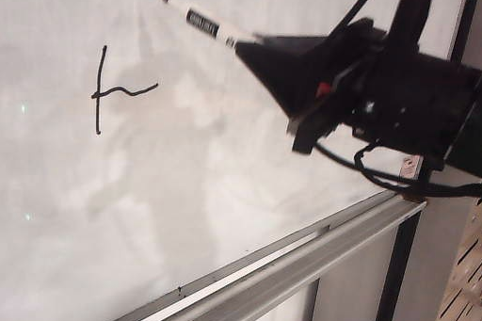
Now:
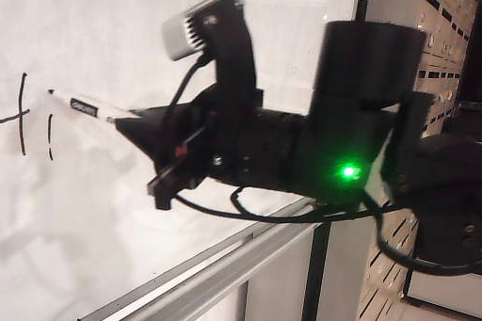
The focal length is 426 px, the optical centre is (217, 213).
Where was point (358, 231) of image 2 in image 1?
[447, 227]
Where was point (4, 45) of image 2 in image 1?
[142, 19]
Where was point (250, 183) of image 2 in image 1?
moved
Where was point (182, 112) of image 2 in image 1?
moved
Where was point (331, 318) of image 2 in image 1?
[409, 315]
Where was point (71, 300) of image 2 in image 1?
[174, 269]
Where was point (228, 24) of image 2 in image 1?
moved
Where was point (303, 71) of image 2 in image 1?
hidden
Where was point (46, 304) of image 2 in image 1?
[154, 270]
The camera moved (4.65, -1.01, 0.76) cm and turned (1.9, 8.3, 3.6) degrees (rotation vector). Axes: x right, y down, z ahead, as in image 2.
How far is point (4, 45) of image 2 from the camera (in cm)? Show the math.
Match in image 1: (142, 19)
Lens distortion: small
Without the rotation = (142, 19) rotated by (-1.9, -8.3, -3.6) degrees = (66, 36)
Shift in x = 66 − 4 = 62 px
Pixels from centre = 66 − 217 = -151 px
Depth = (focal length × move right − pixels from centre × move ahead) / shift = (426 × 4.65 − (-151) × 0.76) / 62 = (1980.9 − (-114.76)) / 62 = 2095.66 / 62 = 33.8 cm
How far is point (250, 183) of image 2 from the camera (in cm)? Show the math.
Match in image 1: it moved, so can't triangulate
Depth ≈ 30.8 cm
